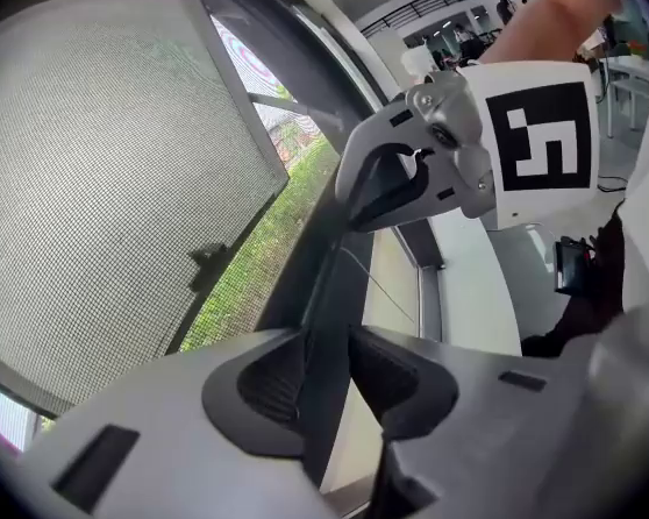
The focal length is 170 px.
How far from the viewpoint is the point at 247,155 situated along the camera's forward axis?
0.450m

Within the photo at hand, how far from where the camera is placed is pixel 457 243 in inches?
30.22

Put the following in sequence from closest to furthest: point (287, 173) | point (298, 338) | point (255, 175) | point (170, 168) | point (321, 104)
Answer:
point (298, 338), point (170, 168), point (321, 104), point (255, 175), point (287, 173)

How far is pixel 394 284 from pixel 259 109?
30.25 inches

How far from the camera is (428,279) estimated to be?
2.400 ft

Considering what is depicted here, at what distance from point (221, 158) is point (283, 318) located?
0.469 metres

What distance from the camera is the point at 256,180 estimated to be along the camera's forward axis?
491mm

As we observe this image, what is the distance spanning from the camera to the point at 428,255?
28.62 inches

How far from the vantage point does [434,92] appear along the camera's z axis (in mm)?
62

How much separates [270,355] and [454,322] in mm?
776

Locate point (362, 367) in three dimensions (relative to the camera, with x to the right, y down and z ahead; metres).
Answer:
(0.020, 0.059, 0.088)

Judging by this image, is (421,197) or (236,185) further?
(236,185)

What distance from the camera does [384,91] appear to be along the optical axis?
1.807 metres

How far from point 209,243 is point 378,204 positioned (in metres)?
0.380

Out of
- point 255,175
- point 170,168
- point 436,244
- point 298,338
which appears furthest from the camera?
point 436,244

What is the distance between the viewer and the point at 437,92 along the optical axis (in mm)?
60

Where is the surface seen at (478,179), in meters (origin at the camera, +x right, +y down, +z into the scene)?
(0.102, -0.050, 0.085)

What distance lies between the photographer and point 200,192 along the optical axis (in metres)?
0.340

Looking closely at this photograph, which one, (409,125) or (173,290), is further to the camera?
(173,290)

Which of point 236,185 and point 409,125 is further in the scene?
point 236,185

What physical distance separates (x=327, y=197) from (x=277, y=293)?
99 mm

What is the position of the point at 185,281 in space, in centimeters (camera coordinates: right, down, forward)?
(-29.0, 5.0, 31.5)
